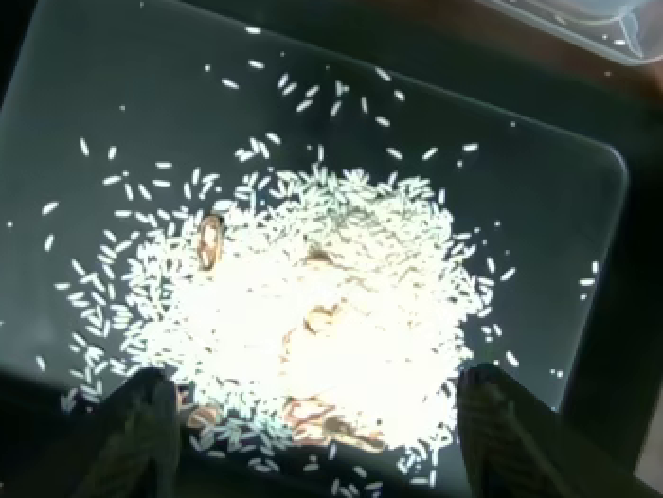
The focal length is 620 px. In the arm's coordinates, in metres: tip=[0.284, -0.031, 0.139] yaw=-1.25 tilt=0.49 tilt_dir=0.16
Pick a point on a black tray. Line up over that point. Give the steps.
Black tray: pixel (586, 186)
Going straight down, the gripper lands at: (275, 279)
Gap right in the image ≈ 0.126 m
Gap up in the image ≈ 0.037 m
Image right, in the arm's axes = (cos(yaw), sin(yaw)) = (cos(-1.25), sin(-1.25)) = (0.315, -0.949)
Image up, in the arm's axes = (-sin(yaw), cos(yaw)) = (0.949, 0.315)
Move = gap right × image right + gap up × image up = 0.126 × (0.315, -0.949) + 0.037 × (0.949, 0.315) = (0.075, -0.108) m
New position = tip + move = (0.284, -0.031) + (0.075, -0.108) = (0.359, -0.139) m
Length of the move = √(0.075² + (-0.108)²) = 0.131 m
Lined up already (within 0.02 m)? 0.131 ≥ 0.02, so no
